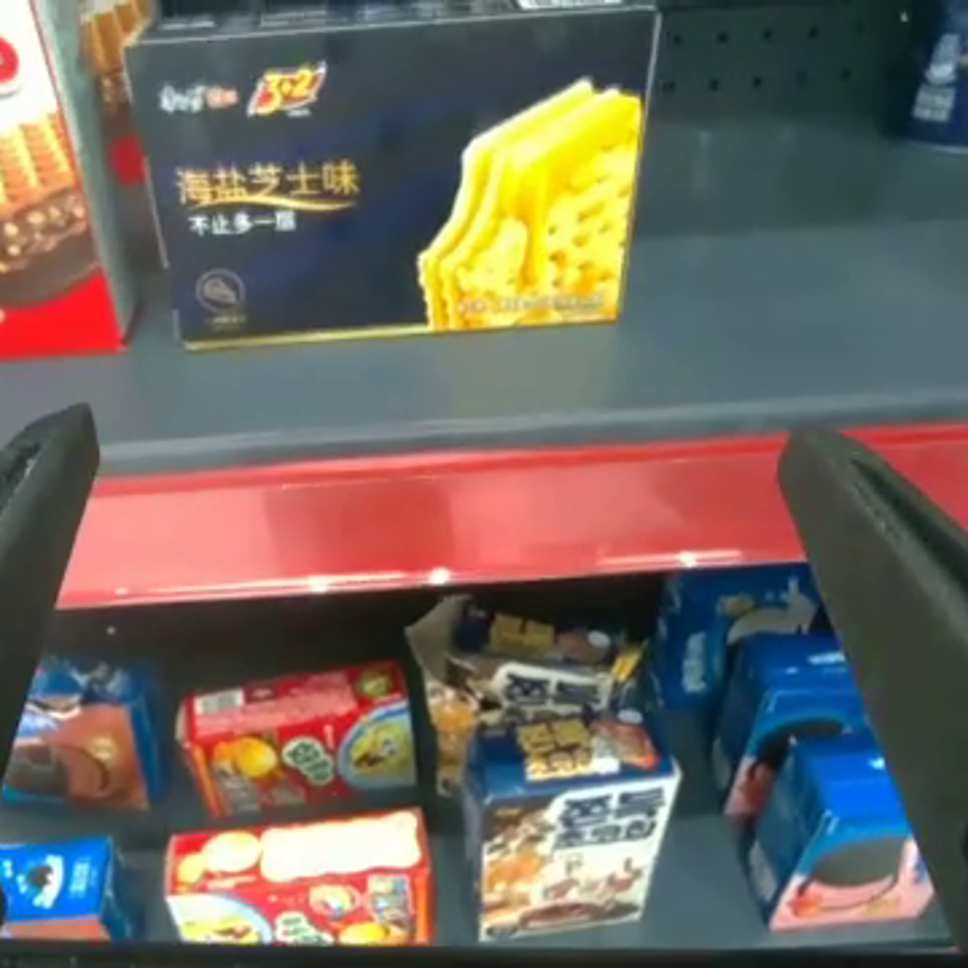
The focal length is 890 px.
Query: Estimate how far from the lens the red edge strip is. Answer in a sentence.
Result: The range from the camera to the red edge strip is 27.2 cm.
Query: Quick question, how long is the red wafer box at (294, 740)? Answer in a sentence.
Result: At full length, the red wafer box at (294, 740) measures close to 15.1 cm.
